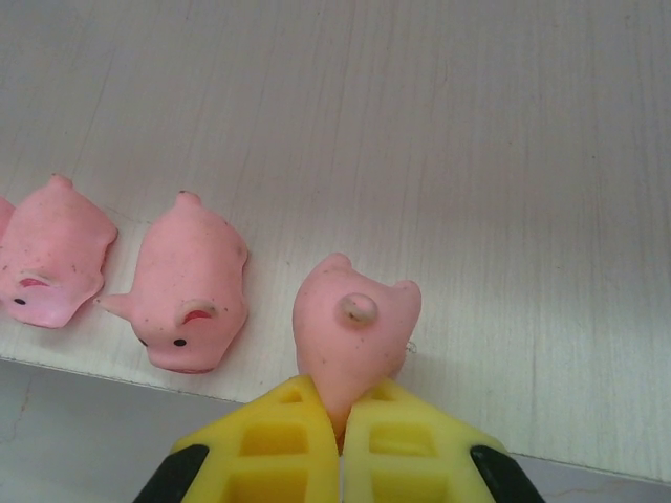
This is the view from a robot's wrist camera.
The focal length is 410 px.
**Question:** Compute the depth of the spot at pixel (x=62, y=376) in camera coordinates. Measure in mm.
**Answer:** 564 millimetres

**Question:** Compute the depth of the spot at pixel (x=263, y=402) in camera coordinates. Measure in mm.
**Answer:** 78 millimetres

**Question:** Compute the depth of the spot at pixel (x=485, y=242) in camera coordinates. Measure in mm.
**Answer:** 111 millimetres

**Question:** Compute the depth of the spot at pixel (x=468, y=22) in camera coordinates. Measure in mm.
**Answer:** 134 millimetres

